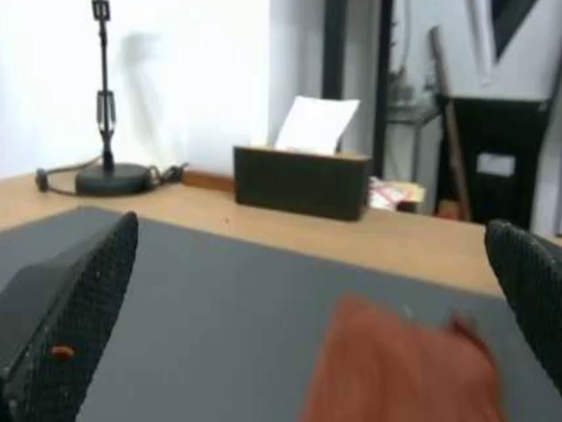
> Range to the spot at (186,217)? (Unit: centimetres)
68.0 centimetres
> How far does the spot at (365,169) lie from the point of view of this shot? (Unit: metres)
0.693 metres
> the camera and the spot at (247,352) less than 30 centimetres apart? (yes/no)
no
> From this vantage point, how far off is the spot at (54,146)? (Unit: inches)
43.0 inches
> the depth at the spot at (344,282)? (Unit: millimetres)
487 millimetres
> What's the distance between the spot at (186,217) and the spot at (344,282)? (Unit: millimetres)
300 millimetres
